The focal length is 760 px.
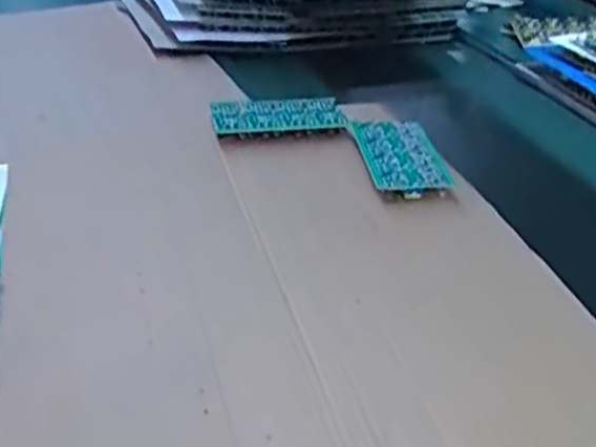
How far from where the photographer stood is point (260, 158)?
80.8cm

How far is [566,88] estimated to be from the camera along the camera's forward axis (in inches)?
41.55

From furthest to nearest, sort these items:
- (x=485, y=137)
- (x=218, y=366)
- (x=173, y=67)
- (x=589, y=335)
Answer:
(x=173, y=67) > (x=485, y=137) > (x=589, y=335) > (x=218, y=366)

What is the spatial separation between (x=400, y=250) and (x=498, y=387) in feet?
0.886

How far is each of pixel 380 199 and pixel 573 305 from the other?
30.3cm

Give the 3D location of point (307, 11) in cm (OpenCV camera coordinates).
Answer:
(1.6, -34.5, 122.9)

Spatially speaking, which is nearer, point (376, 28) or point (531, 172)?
point (531, 172)

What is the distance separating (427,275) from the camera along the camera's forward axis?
0.796m

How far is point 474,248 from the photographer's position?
2.581 feet

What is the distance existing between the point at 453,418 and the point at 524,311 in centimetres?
16.9

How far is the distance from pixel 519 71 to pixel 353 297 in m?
0.577

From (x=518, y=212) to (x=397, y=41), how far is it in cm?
50.8

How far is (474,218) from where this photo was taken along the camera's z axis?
0.757 metres

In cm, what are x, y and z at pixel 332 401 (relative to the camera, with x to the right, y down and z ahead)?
(3.9, 20.5, 87.1)

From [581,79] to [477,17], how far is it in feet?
1.300

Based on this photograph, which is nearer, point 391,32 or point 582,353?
point 582,353

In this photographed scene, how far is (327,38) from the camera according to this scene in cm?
126.8

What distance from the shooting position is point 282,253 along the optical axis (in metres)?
0.730

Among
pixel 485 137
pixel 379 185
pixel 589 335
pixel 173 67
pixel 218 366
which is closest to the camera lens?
pixel 379 185

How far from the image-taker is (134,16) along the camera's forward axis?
1329 mm

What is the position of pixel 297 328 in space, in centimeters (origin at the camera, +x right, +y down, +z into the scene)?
(0.0, 10.9, 78.6)

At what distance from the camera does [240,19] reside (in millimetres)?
1269

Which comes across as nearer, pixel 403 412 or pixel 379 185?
pixel 379 185
